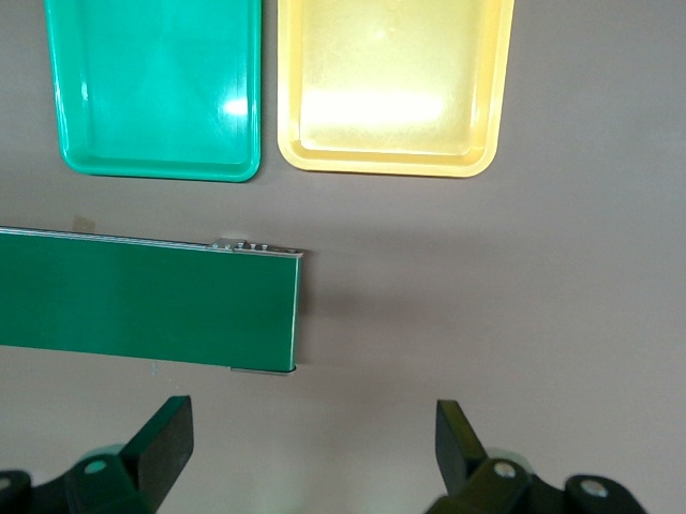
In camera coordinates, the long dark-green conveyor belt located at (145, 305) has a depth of 20.0 in.
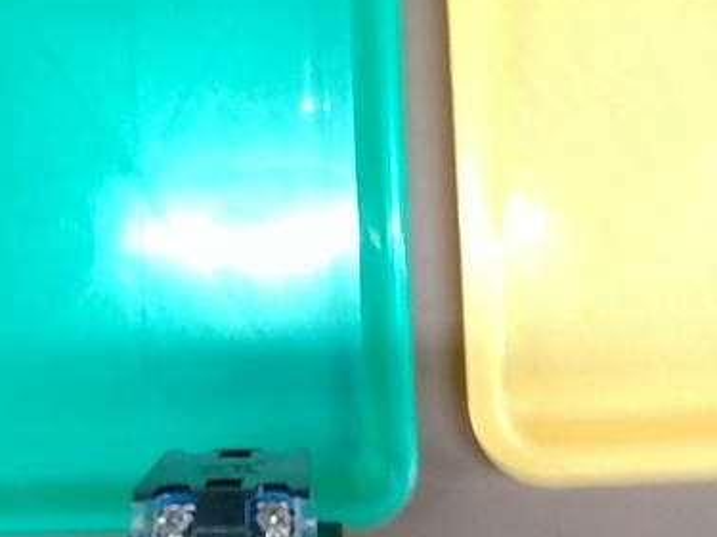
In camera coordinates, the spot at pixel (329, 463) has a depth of 13.9 in.
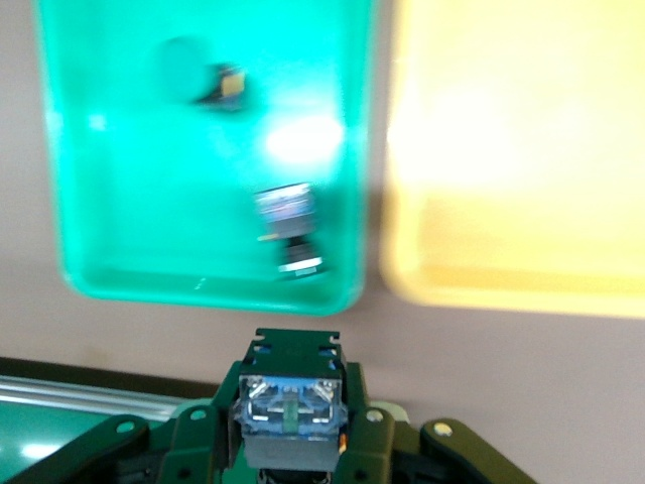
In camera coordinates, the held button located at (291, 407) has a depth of 4.8 in.
